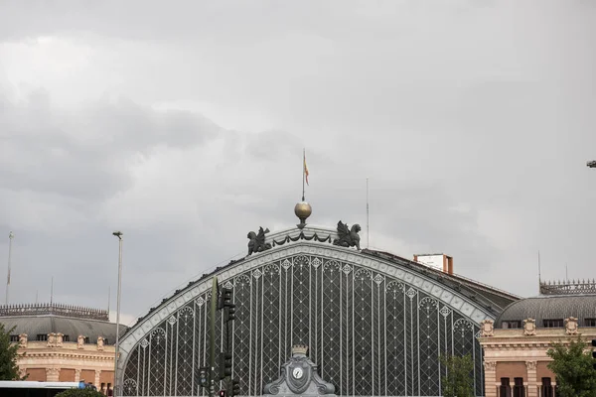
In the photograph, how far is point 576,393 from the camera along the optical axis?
71750mm

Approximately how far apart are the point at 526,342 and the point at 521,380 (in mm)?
3032

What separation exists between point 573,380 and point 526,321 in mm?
7878

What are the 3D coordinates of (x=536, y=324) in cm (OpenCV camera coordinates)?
(1895, 997, 7962)

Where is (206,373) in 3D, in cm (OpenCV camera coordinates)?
(-493, 940, 5381)

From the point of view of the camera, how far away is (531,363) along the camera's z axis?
7806 cm

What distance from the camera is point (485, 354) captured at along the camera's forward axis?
79.8m

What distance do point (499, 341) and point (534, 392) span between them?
471 cm

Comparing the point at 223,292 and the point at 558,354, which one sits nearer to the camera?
the point at 223,292

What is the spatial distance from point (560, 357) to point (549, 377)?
610 cm

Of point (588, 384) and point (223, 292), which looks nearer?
point (223, 292)

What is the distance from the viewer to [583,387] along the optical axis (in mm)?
71625

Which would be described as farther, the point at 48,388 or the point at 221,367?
the point at 48,388

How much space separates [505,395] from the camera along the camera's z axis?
258 ft

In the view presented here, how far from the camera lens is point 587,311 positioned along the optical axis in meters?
78.7

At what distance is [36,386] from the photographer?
7625 cm

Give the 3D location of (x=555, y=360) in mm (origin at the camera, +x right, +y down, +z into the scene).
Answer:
(18554, 11690, 72250)

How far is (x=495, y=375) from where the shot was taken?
79.1 metres

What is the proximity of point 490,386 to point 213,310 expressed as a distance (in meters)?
36.8

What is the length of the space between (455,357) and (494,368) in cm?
329

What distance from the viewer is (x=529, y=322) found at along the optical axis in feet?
258
